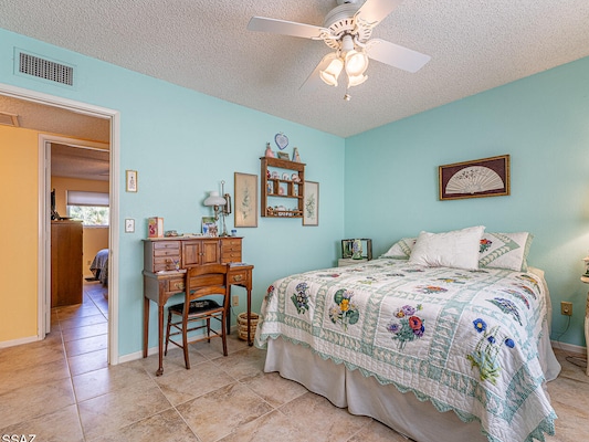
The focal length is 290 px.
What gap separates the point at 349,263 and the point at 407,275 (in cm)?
157

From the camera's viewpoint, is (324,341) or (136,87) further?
(136,87)

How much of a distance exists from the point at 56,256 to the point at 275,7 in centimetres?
445

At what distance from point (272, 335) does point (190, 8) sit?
7.48 ft

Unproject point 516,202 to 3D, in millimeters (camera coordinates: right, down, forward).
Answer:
(2203, -178, 2916)

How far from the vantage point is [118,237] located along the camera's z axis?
2.48 meters

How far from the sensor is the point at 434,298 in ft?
5.20

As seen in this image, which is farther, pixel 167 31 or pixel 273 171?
pixel 273 171

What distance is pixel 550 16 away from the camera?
1.98 meters

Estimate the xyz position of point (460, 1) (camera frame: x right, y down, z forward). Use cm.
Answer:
(101, -134, 182)

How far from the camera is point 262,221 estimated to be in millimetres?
3516

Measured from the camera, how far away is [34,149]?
303cm

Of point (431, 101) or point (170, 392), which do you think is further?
point (431, 101)

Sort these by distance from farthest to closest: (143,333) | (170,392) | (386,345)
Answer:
(143,333) > (170,392) > (386,345)

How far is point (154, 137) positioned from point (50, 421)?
86.6 inches

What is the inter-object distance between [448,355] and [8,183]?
4.02 meters

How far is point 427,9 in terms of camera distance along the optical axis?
1.88 metres

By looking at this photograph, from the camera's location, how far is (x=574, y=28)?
6.94 ft

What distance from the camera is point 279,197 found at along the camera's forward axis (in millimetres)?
3688

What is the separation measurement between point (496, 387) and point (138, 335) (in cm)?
264

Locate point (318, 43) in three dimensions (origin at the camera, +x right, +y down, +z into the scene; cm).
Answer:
(18, -131, 218)

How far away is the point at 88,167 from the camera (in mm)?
5663

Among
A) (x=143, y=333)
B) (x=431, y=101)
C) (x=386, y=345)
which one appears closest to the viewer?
(x=386, y=345)
